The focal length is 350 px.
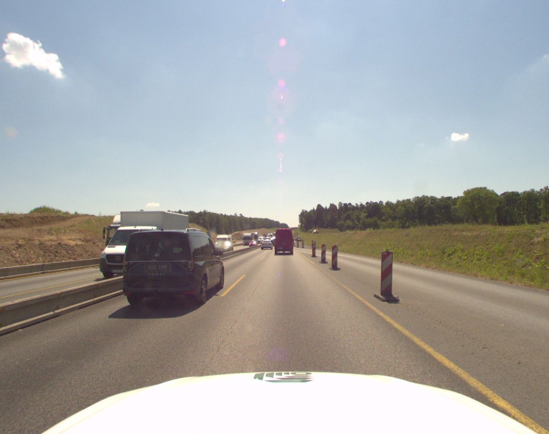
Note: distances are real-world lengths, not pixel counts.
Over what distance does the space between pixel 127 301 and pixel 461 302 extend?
300 inches

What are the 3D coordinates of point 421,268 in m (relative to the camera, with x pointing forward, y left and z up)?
(17.54, -7.39, -2.58)

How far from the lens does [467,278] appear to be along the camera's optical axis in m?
13.2

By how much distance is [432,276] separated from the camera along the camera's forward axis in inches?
550

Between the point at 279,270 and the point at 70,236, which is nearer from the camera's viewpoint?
the point at 279,270

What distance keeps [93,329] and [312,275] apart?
1026 centimetres

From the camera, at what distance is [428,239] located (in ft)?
98.9

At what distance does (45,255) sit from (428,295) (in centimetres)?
2707

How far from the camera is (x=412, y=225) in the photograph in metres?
44.5

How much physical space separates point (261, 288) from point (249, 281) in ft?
6.71

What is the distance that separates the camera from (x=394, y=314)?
22.8 ft

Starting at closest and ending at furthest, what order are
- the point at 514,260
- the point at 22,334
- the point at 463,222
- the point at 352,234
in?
1. the point at 22,334
2. the point at 514,260
3. the point at 463,222
4. the point at 352,234

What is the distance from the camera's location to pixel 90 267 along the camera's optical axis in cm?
2163

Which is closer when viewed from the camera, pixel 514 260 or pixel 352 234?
pixel 514 260

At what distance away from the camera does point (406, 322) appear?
6228 millimetres

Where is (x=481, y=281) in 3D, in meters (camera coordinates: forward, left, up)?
(12.22, -7.27, -2.22)

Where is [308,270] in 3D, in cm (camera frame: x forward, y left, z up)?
(1721, -166, -261)

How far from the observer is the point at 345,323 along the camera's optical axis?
244 inches

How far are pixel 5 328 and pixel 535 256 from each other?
64.9ft

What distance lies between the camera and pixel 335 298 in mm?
8855

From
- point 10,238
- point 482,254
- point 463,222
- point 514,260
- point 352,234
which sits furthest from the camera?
point 352,234

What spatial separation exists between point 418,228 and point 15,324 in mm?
37629

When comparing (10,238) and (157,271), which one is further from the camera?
(10,238)
